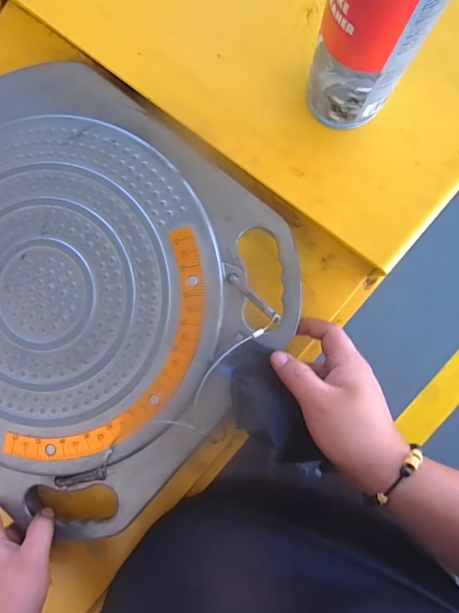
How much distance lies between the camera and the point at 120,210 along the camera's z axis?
366 mm

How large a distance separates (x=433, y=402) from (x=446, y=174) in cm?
111.2

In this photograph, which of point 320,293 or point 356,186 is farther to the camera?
point 320,293

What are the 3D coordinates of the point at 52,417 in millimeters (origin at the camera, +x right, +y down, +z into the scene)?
(-166, 103, 369)

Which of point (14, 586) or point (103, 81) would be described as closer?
point (14, 586)

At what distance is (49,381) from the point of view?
370 millimetres

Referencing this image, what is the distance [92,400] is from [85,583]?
310 mm

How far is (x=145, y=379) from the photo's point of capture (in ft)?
1.198

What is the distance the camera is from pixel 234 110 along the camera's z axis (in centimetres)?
36.6

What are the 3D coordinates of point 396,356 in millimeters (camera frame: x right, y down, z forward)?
(550, 167, 1481)

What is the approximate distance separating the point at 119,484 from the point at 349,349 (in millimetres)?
247

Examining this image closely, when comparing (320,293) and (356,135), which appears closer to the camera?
(356,135)

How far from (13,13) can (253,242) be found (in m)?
0.367

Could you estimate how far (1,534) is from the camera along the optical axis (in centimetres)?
36.6

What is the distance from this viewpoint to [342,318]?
16.22 inches

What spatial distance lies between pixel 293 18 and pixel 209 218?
0.591ft

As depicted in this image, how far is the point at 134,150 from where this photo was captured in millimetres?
364

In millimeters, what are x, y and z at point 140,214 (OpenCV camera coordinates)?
(-82, -84, 364)

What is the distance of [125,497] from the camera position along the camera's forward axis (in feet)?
1.277

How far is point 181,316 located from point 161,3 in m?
0.285

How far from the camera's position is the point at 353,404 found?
330 mm
